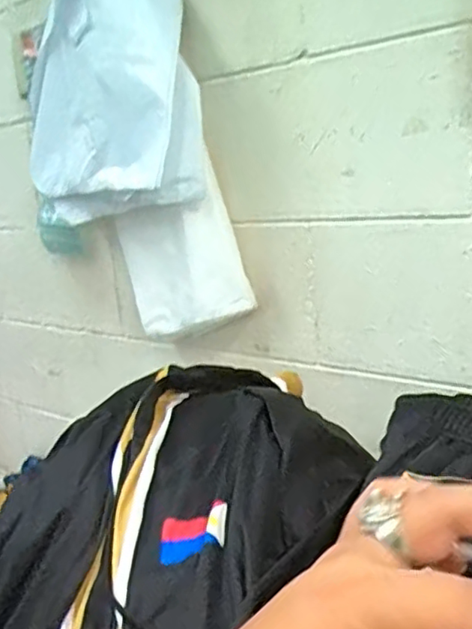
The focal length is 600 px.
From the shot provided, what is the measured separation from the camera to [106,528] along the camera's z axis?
439mm

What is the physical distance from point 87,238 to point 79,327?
0.231 meters

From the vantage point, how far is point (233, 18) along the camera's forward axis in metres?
0.773

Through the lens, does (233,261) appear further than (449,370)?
Yes

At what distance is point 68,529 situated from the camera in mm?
446

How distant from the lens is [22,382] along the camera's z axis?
1.364 m

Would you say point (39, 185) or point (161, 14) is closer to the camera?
point (161, 14)

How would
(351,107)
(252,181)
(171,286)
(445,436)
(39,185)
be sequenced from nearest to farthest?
(445,436)
(351,107)
(252,181)
(171,286)
(39,185)

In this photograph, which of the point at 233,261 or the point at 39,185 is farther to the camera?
the point at 39,185

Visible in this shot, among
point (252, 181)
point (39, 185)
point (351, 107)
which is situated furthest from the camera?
point (39, 185)

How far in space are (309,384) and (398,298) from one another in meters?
0.195

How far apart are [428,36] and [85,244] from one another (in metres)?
0.652

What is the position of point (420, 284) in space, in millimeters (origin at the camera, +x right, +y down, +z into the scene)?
(226, -37, 746)

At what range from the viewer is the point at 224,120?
2.620ft

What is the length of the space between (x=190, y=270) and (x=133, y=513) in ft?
1.562

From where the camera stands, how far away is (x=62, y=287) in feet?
3.933

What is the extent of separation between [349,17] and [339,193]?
0.214 metres

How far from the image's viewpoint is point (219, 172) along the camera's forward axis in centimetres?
83.9

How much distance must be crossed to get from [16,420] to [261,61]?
3.312 feet

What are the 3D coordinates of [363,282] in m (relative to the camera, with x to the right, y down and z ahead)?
(0.167, -0.043, 0.795)

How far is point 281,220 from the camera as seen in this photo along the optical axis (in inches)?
32.86

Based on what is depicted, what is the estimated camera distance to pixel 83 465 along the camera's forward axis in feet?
1.577

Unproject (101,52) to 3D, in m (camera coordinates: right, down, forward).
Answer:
(-0.186, -0.363, 0.799)
